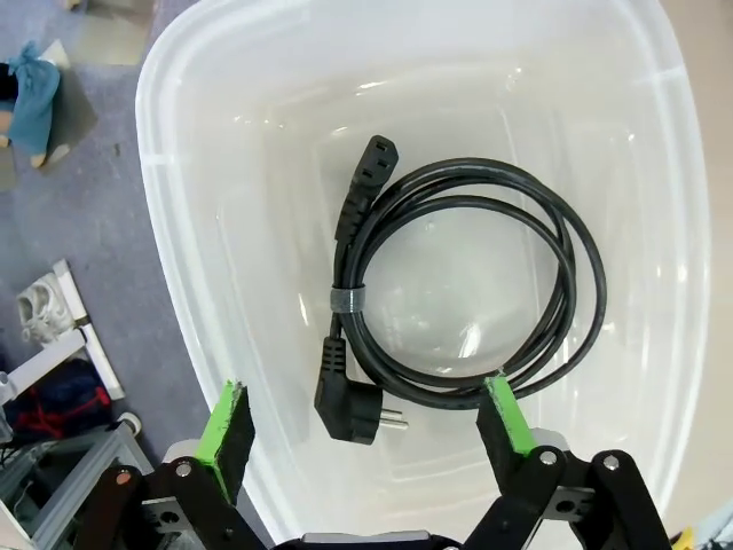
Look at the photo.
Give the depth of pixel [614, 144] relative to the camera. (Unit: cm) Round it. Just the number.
18
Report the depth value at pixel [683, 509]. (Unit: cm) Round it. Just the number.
34
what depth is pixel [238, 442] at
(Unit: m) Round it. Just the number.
0.12
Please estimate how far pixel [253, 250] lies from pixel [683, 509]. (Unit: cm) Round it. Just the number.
55
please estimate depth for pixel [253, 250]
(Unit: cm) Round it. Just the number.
23
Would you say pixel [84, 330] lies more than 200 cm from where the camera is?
No
